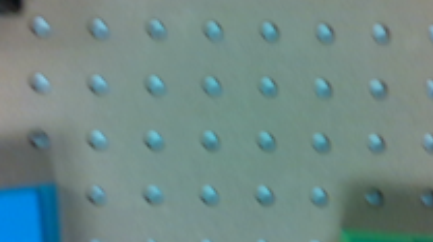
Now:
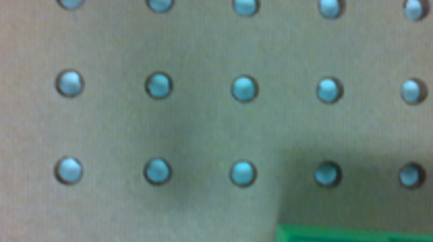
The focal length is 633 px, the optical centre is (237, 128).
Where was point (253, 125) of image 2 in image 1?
[326, 165]
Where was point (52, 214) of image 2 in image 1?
[200, 221]
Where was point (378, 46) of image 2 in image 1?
[408, 114]
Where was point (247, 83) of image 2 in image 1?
[323, 140]
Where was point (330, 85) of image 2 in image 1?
[377, 141]
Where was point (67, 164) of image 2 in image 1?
[208, 190]
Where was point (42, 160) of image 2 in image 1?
[193, 188]
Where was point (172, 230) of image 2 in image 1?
[274, 232]
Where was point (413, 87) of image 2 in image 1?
[431, 141]
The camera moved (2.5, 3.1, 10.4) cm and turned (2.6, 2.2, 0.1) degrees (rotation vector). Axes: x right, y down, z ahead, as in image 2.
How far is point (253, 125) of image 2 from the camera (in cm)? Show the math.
Match in image 1: (326, 165)
Lens distortion: small
Without the rotation = (326, 165) rotated by (-2.6, -2.2, -0.1) degrees = (302, 194)
Disparity in y = 194 - 125 = 69 px
Pixels from centre = 194 - 128 = 66 px
Depth = (focal length × move down - pixels from centre × move ahead) / disparity = (633 × 3.1 - 66 × 10.4) / 69 = (1962.3 - 686.4) / 69 = 1275.9 / 69 = 18.5 cm
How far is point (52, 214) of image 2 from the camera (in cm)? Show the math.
Match in image 1: (200, 221)
Lens distortion: small
Without the rotation = (200, 221) rotated by (-2.6, -2.2, -0.1) degrees = (175, 251)
Disparity in x = 175 - 52 = 123 px
Pixels from centre = 175 - 237 = -62 px
Depth = (focal length × move right - pixels from centre × move ahead) / disparity = (633 × 2.5 - (-62) × 10.4) / 123 = (1582.5 - (-644.8)) / 123 = 2227.3 / 123 = 18.1 cm
